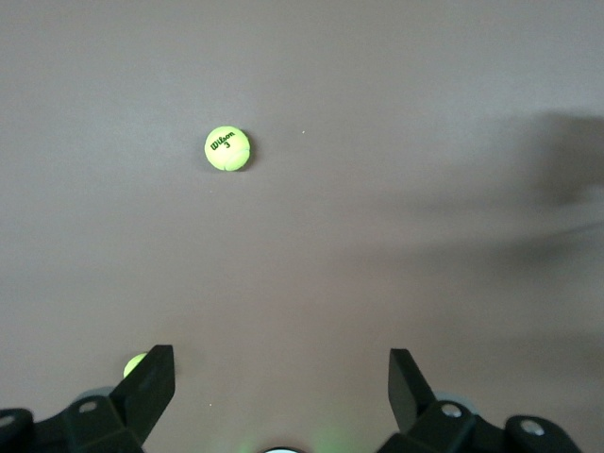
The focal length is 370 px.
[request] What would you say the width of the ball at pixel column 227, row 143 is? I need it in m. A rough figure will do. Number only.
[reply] 0.07
